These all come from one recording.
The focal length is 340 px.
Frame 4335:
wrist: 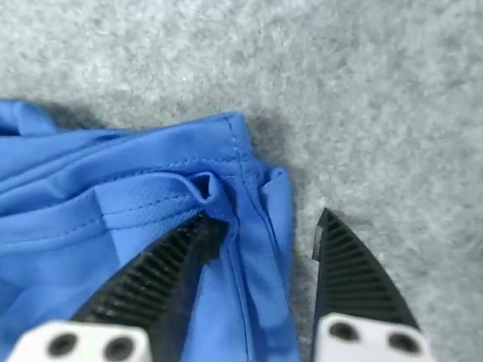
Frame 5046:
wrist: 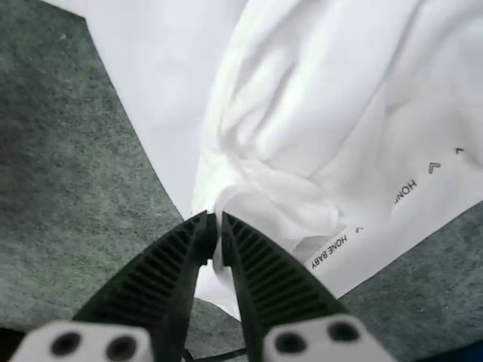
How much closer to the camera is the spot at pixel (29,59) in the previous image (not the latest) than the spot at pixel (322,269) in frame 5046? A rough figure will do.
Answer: 9 centimeters
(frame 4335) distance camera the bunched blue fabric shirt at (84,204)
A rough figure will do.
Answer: 12 centimeters
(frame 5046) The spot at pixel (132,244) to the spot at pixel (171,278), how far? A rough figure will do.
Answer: 12 centimeters
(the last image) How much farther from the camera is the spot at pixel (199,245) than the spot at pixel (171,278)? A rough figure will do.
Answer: 2 centimeters
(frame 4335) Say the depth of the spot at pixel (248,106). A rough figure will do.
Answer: 11 centimeters
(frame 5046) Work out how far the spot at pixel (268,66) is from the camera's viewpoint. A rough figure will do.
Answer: 13 centimeters
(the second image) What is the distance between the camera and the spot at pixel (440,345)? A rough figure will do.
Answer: 24 centimeters
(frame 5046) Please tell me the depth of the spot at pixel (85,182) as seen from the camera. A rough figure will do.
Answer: 19 centimeters
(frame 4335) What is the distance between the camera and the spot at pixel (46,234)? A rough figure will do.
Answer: 12 centimeters
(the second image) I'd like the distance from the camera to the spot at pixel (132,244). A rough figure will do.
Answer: 21 centimeters
